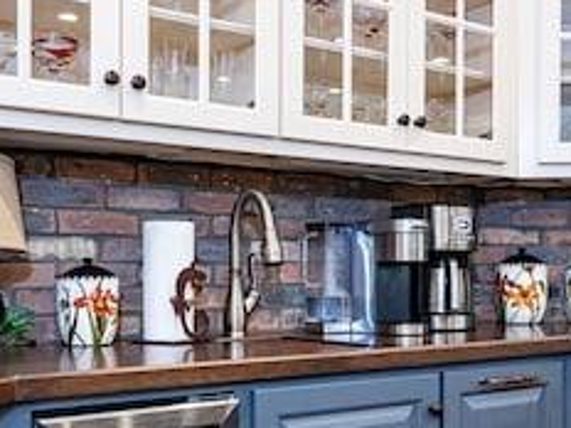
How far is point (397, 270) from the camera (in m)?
2.355
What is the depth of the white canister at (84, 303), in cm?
202.1
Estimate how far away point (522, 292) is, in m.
2.676
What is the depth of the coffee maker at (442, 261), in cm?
244.3
